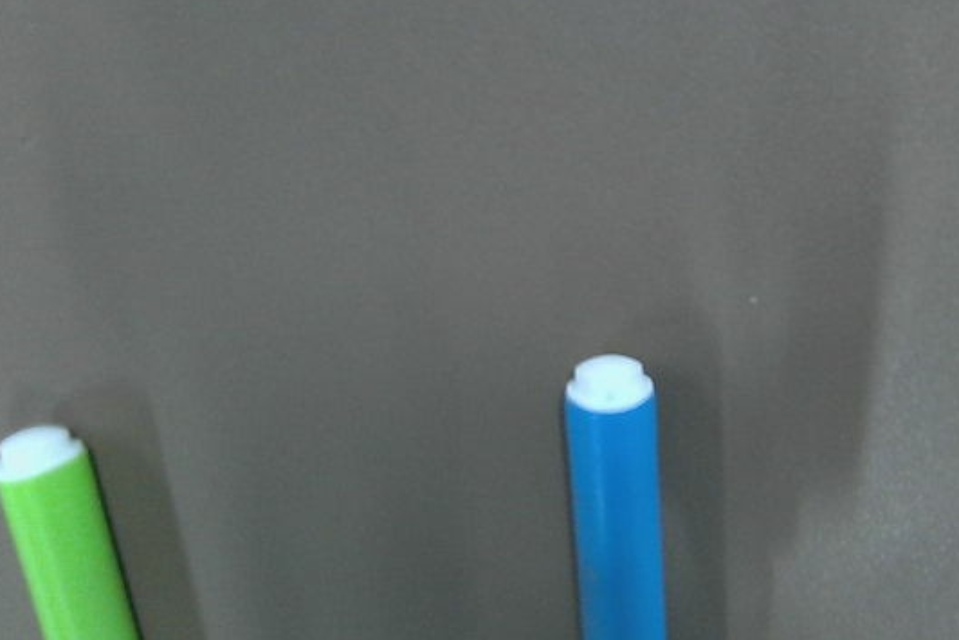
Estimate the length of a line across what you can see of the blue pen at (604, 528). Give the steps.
Physical span ~ 1.6 cm
Edges: (574, 530), (660, 526)
Apparent span = sqrt((660 - 574)**2 + (530 - 526)**2) = 86 px
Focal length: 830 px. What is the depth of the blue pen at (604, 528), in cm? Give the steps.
Depth = focal length * physical span / apparent span = 830 * 1.6 / 86 = 15.4 cm
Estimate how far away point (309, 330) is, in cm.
16.0
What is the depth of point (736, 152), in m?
0.146
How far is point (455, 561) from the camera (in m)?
0.169
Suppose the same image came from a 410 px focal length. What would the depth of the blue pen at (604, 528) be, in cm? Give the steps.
Depth = focal length * physical span / apparent span = 410 * 1.6 / 86 = 7.6 cm
